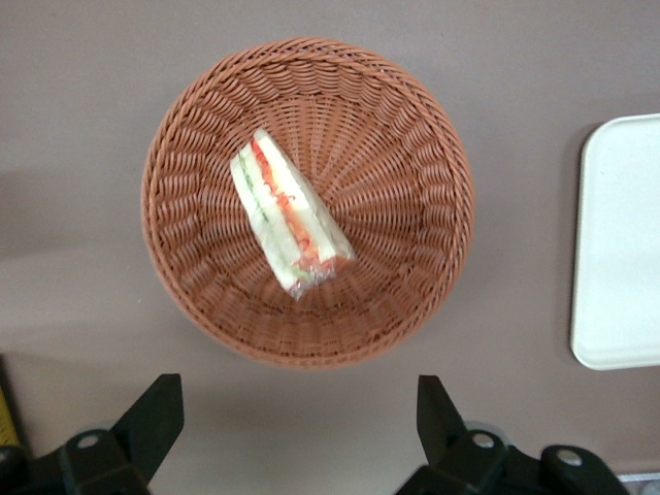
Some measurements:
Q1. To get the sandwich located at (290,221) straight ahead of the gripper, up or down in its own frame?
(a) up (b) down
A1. (a)

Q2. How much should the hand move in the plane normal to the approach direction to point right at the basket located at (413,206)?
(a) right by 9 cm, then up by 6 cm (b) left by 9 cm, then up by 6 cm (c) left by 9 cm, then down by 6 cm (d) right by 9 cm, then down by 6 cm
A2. (a)

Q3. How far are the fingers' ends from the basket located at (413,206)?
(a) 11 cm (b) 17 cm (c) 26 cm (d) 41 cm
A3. (c)

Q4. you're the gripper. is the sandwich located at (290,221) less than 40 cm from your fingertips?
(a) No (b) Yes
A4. (b)

